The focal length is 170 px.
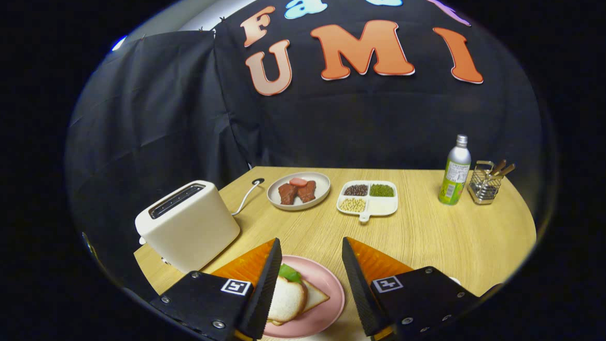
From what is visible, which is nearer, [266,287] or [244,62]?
[266,287]

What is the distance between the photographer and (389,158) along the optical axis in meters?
0.665

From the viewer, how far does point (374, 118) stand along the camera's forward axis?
61.9cm

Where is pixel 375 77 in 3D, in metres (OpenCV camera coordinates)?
(0.278, -0.417, 0.526)

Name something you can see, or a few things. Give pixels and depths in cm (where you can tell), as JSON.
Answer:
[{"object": "wire caddy", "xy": [485, 186]}, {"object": "wooden table", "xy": [441, 237], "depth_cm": 23.9}, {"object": "round grey plate", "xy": [321, 190]}, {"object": "green bottle", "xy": [455, 172], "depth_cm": 27.1}, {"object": "white divided tray", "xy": [384, 205], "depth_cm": 38.3}, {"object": "pink plate", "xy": [322, 310]}]

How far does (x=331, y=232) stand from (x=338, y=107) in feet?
1.900

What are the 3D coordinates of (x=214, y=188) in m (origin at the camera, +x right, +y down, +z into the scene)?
(-0.184, 0.041, 0.319)

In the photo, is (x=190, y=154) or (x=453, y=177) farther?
(x=190, y=154)

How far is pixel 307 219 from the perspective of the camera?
1.367 ft

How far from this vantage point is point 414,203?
1.223ft

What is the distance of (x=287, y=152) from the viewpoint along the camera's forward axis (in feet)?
3.256

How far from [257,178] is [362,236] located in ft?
1.823

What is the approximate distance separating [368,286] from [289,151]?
3.089 ft

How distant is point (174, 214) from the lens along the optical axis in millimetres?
234

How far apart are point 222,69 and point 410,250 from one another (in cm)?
142.9

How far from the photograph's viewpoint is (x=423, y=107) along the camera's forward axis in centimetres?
48.5

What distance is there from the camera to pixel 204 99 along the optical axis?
0.913 metres

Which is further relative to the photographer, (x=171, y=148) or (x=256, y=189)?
(x=171, y=148)
